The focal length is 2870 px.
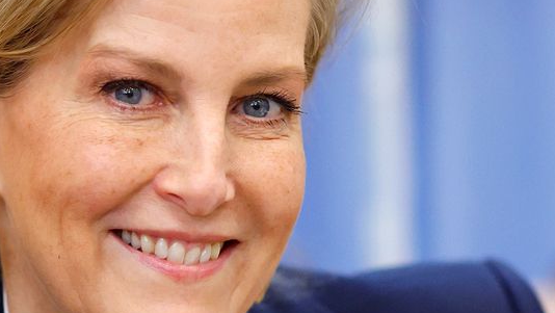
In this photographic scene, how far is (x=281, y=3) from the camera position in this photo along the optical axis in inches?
113

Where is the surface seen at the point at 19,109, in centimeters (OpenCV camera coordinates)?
(-26, -5, 287)

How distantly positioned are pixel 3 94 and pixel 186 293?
0.92ft

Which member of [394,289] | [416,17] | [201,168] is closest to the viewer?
[201,168]

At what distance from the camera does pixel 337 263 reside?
16.2ft

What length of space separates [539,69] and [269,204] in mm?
2010

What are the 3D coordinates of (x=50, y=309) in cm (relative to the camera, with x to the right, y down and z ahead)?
(-25, 17, 311)

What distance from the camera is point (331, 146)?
16.1 ft

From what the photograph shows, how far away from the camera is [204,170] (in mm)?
2724

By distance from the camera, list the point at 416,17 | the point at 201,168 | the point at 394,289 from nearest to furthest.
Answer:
the point at 201,168
the point at 394,289
the point at 416,17

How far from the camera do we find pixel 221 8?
276 cm

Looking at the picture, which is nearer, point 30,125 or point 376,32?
point 30,125

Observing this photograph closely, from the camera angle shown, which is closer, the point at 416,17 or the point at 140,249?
the point at 140,249

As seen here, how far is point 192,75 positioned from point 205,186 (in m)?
0.11

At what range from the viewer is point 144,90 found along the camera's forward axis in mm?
2788

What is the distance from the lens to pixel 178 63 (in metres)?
2.72

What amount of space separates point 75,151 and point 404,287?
3.50 feet

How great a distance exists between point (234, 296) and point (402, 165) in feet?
6.39

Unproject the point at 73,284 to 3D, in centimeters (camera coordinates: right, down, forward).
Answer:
(-20, 13, 286)

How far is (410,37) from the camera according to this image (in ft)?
15.9

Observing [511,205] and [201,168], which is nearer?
[201,168]

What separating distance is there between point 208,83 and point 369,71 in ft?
7.05

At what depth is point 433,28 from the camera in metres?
4.83
